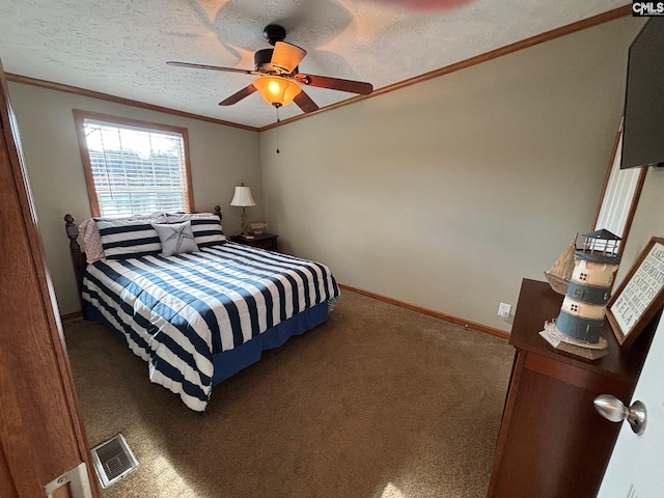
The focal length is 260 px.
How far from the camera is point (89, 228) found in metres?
2.51

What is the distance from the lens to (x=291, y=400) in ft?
5.57

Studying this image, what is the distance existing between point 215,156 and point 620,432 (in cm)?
417

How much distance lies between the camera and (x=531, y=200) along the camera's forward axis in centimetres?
208

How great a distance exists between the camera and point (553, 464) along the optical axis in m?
0.91

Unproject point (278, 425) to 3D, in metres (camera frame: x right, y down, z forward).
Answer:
(-0.31, 1.03, 1.52)

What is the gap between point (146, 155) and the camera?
3062 mm

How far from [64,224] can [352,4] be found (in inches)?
126

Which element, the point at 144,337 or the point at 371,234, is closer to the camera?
the point at 144,337

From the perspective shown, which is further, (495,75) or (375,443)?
(495,75)

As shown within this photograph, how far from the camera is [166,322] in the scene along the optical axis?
1618 millimetres

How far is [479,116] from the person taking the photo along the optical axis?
2.21m

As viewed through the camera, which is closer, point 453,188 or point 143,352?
point 143,352

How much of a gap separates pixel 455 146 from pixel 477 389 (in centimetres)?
198

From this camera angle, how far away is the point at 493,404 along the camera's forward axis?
169cm

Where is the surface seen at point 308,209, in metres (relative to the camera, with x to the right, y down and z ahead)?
(-0.33, -0.57, 3.71)

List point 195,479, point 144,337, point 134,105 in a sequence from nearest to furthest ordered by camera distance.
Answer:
1. point 195,479
2. point 144,337
3. point 134,105

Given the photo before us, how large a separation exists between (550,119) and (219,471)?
3031mm

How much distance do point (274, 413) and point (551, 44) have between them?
310cm

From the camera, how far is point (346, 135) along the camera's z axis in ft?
10.1

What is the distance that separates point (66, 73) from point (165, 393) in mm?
2727

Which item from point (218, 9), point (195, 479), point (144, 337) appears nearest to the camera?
point (195, 479)

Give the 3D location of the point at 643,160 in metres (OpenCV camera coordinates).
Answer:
(1.17, -0.33, 0.98)
